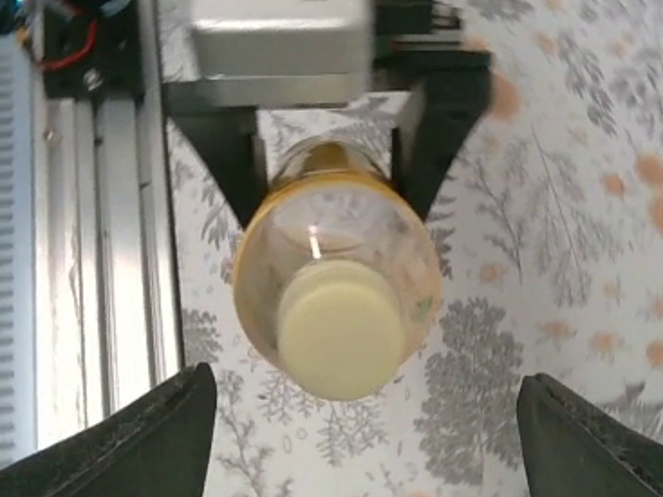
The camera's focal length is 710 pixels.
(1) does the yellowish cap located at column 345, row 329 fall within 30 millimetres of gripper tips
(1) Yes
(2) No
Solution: (1)
